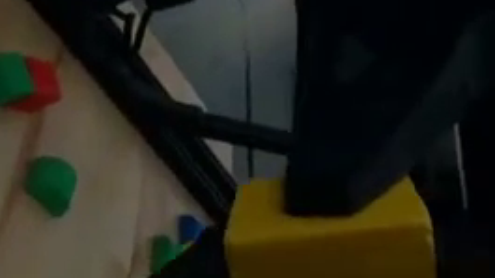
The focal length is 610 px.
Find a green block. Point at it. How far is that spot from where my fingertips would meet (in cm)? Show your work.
Where the fingertips would meet: at (340, 260), depth ≈ 11.0 cm
Green block: at (49, 183), depth ≈ 43.5 cm
Forward = object depth - fingertip depth = 43.5 - 11.0 = 32.5 cm
Right of the fingertips ≈ -18.0 cm
Down from the fingertips ≈ 0.2 cm
Straight-line distance = √(forward² + right² + down²) = √(32.5² + (-18.0)² + 0.2²) = 37.2 cm
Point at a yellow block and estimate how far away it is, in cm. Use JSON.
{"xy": [331, 277], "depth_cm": 9.0}
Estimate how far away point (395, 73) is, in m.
0.12
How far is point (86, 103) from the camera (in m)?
0.55
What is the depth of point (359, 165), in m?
0.10
